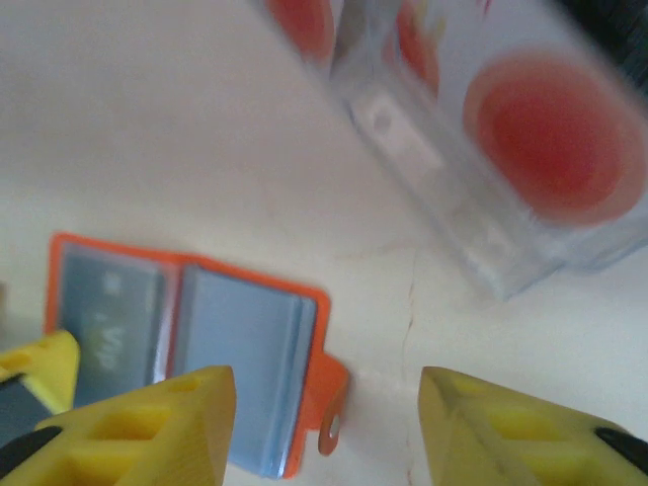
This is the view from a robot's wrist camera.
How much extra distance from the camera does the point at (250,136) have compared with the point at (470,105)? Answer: ~69 mm.
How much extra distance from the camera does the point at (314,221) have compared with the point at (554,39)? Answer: ~93 mm.
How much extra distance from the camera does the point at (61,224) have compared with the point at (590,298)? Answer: ~77 mm.
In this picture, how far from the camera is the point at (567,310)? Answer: ~156 mm.
